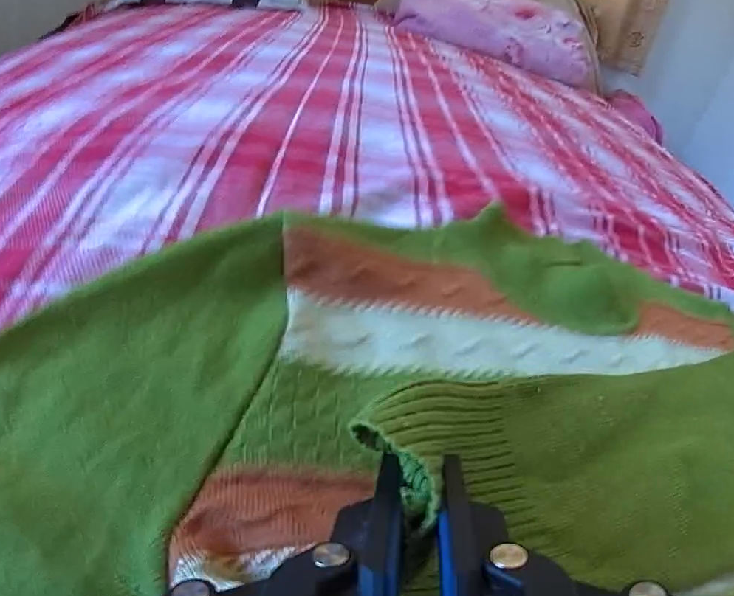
**Question:** Estimate the real-world distance between the blanket at (x=63, y=161) and the spot at pixel (x=634, y=93).
**Answer:** Straight line: 1.952 metres.

**Question:** Estimate the real-world distance between the spot at pixel (x=182, y=502) and the spot at pixel (x=298, y=71).
**Answer:** Straight line: 0.550 metres.

**Question:** Estimate the real-world distance between the spot at pixel (x=372, y=104) and the spot at pixel (x=581, y=209).
**Answer:** Straight line: 0.252 metres.

**Question:** Estimate the real-world distance between the spot at pixel (x=357, y=480) and the spot at pixel (x=88, y=451).
**Answer:** Straight line: 0.096 metres.

**Question:** Which has the larger distance to the camera, the spot at pixel (x=581, y=209) or the blanket at (x=63, y=161)?
**Answer:** The more distant is the spot at pixel (x=581, y=209).

**Question:** what depth is the spot at pixel (x=634, y=93) at
**Answer:** 1.496 metres from the camera.

